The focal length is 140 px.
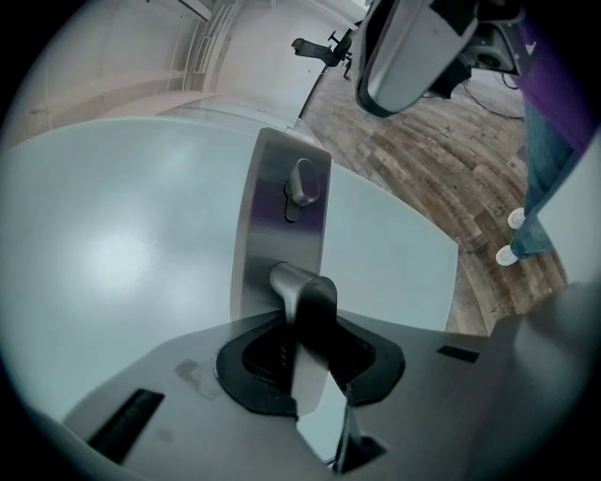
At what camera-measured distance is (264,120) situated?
1866mm

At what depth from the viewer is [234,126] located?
1.275m

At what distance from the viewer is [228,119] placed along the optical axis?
1.368m
